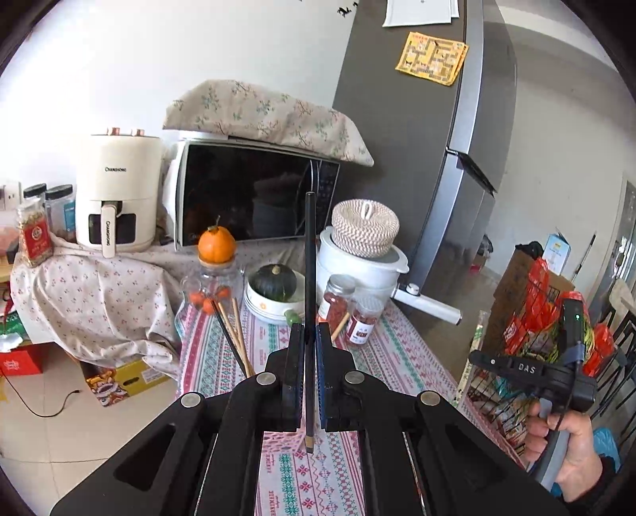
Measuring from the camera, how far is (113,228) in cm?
38.7

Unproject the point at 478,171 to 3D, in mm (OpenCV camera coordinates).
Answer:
(621, -359, 697)

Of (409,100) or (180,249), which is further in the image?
(409,100)

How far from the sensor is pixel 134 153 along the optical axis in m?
0.394

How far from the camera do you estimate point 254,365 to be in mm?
437

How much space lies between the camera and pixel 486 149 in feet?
2.128

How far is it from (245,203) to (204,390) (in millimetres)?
443

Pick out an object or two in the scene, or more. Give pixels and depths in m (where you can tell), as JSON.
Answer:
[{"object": "green squash", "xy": [274, 286], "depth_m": 0.536}, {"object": "long black chopstick", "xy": [310, 262]}, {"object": "woven lid", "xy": [364, 254], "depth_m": 0.543}, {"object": "wire snack rack", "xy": [533, 318]}, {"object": "orange", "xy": [217, 246], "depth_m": 0.470}]

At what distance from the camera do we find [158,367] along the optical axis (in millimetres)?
559

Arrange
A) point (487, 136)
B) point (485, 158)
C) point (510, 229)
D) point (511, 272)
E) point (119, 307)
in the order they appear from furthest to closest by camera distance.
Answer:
point (510, 229) → point (511, 272) → point (485, 158) → point (487, 136) → point (119, 307)

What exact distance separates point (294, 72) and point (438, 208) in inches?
30.30

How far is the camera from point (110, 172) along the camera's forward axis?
0.370 m

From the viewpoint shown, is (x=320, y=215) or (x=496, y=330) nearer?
(x=320, y=215)

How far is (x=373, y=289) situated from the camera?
0.569 meters

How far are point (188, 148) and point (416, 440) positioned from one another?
0.559 metres

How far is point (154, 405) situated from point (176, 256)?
461 mm

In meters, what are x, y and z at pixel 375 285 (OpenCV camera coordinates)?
(0.153, 0.042, 0.564)

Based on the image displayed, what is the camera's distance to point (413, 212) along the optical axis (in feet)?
2.412
